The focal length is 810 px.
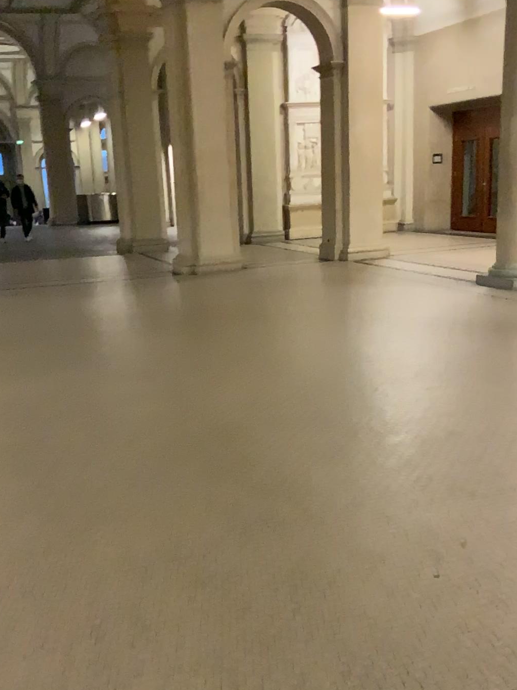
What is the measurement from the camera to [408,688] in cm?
237

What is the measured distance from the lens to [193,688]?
240cm

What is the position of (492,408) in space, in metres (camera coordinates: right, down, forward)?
(1.41, 0.39, 4.91)

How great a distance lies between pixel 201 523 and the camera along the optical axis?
11.7 feet

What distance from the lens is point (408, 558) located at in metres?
3.15

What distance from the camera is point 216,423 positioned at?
4900mm

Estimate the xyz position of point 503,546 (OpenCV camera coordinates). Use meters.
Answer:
(0.97, 0.80, 3.21)

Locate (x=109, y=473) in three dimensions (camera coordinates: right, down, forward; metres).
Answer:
(-0.77, 0.67, 4.18)

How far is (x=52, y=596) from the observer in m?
2.97

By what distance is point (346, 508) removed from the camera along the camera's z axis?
11.9 feet

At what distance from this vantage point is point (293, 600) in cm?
288

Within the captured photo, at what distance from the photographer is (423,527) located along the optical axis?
3.41m
